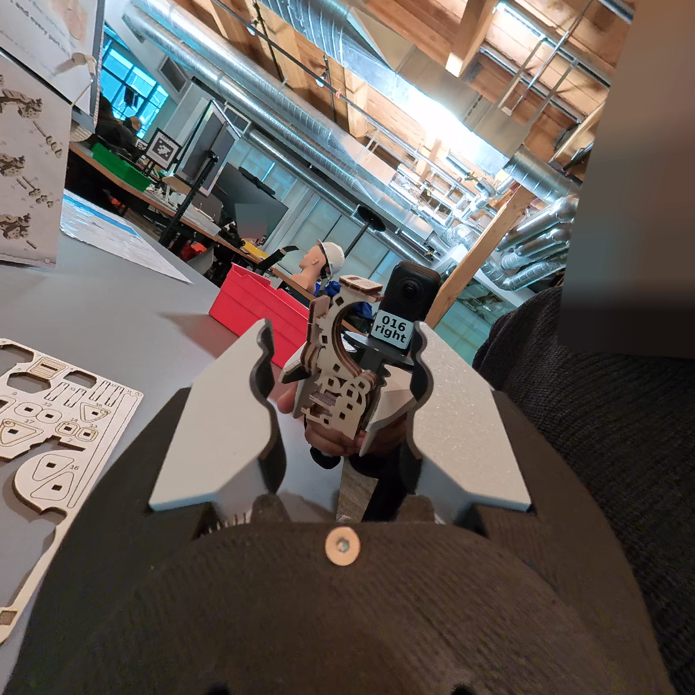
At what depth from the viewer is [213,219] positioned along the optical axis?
357.9 centimetres

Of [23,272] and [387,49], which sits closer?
[23,272]

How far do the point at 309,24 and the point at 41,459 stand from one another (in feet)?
11.544

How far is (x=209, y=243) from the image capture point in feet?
10.574

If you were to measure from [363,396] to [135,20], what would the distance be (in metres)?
7.769

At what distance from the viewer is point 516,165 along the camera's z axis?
2.371 m

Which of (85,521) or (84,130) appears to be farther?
(84,130)

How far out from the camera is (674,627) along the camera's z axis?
0.444 ft

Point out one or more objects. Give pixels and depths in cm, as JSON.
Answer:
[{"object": "red bin", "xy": [256, 304], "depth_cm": 51.0}, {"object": "instruction sheet", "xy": [26, 169], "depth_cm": 26.8}]

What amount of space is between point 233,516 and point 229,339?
0.461 m

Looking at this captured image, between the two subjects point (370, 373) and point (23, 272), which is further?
point (23, 272)

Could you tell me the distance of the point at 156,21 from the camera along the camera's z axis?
4636 mm

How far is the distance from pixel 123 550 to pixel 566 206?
2.909 metres

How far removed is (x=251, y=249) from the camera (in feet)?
13.402

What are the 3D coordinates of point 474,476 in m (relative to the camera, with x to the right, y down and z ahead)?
(0.029, 0.029, 0.066)

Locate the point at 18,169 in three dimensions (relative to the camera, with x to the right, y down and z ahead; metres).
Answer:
(-0.295, -0.160, 0.261)

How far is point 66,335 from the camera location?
0.242 meters

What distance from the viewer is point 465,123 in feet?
7.545
